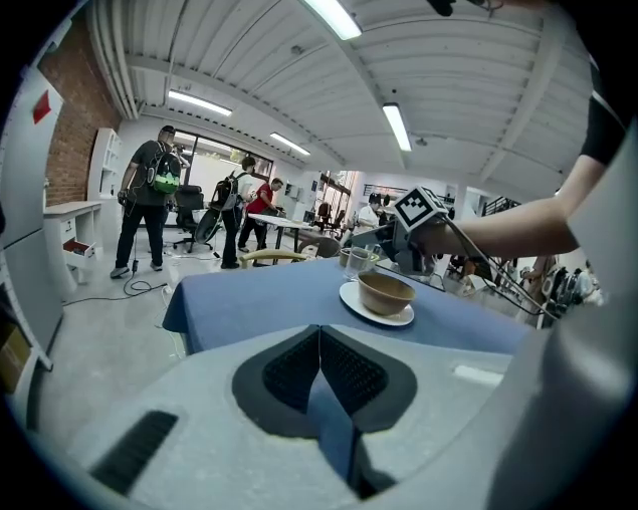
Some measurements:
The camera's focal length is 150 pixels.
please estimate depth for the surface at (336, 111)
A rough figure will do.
2.1 metres.
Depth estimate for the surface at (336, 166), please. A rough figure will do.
4.5 metres.
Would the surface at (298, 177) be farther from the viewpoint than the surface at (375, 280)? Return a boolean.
True
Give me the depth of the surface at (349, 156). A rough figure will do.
3.9 metres.
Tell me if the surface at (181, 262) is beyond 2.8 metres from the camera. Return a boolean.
False
